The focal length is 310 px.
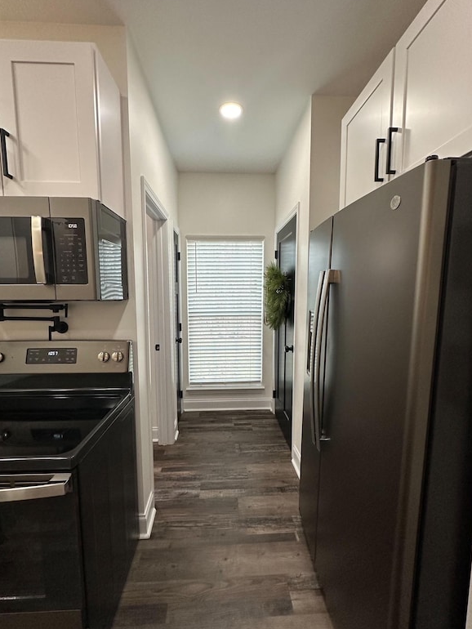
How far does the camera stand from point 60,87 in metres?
1.34

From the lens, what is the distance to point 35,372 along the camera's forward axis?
163 centimetres

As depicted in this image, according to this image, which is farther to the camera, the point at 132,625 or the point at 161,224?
the point at 161,224

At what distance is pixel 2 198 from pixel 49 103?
46 centimetres

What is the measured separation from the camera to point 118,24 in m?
1.58

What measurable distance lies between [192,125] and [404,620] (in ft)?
9.92

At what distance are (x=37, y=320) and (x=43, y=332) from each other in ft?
0.25

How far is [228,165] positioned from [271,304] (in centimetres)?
159

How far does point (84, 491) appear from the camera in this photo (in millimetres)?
1114

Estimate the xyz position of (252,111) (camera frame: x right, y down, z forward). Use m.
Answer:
(0.12, -1.52, 2.34)

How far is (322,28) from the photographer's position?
5.25ft

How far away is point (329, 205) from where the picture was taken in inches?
87.5

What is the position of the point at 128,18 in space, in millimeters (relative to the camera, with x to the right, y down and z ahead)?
(-528, -1452, 1527)

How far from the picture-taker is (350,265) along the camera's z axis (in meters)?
1.20

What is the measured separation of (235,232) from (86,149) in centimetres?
233

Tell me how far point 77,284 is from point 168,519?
1.66m

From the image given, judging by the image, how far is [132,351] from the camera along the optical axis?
172 centimetres

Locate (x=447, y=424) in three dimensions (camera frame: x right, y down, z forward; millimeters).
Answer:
(570, 298, 837)

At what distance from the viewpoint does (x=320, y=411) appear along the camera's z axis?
1.41m

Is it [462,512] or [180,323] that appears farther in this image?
[180,323]

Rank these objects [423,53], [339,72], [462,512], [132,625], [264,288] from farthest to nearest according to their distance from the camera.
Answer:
[264,288] → [339,72] → [132,625] → [423,53] → [462,512]

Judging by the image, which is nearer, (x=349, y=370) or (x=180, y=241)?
(x=349, y=370)

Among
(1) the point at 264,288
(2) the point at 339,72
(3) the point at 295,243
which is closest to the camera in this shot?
(2) the point at 339,72
